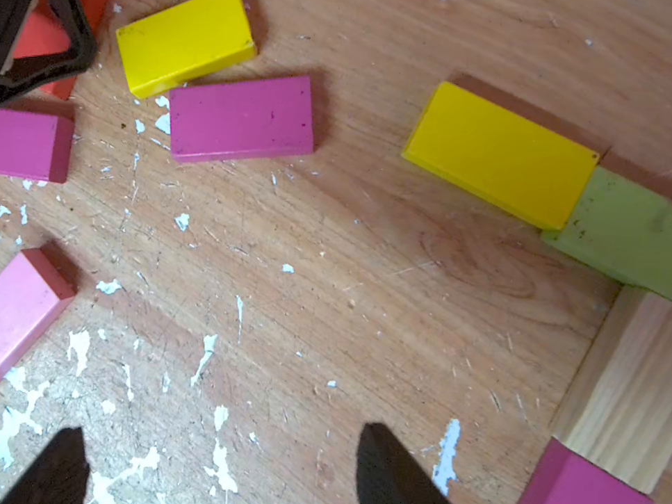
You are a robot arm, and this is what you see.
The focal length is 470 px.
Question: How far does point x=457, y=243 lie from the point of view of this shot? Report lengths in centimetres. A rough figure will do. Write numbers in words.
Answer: Twenty-one centimetres

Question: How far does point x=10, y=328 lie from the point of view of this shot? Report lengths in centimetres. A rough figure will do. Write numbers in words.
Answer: Nineteen centimetres

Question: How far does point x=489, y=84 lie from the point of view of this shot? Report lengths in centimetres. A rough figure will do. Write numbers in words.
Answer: Twenty-one centimetres

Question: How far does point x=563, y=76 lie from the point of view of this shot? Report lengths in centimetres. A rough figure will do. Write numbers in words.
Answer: Twenty-one centimetres

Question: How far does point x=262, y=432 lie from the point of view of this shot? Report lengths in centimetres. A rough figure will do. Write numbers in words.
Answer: Twenty-one centimetres

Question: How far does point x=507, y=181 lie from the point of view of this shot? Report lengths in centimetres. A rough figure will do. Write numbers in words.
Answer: Twenty centimetres

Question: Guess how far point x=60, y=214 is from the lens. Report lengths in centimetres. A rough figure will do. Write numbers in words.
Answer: Twenty centimetres

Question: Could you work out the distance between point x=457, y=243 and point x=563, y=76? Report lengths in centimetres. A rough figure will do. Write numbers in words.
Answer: Eight centimetres

